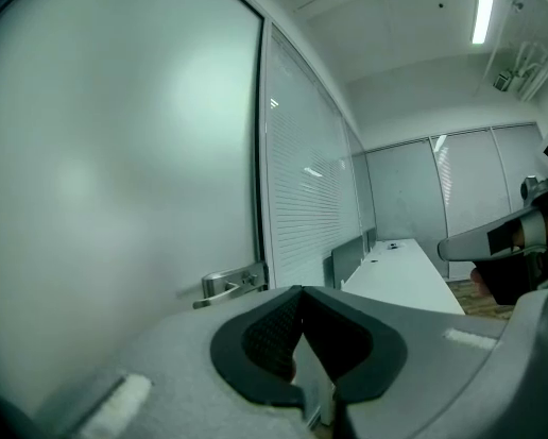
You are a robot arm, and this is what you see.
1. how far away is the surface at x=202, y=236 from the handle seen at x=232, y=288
13 cm.
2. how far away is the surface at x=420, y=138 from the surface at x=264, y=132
272 cm.
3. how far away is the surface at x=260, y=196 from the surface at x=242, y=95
35 cm.
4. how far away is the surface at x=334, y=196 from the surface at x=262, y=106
69 cm.
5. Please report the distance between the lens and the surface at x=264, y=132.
50 cm.
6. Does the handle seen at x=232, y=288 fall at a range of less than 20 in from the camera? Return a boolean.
True
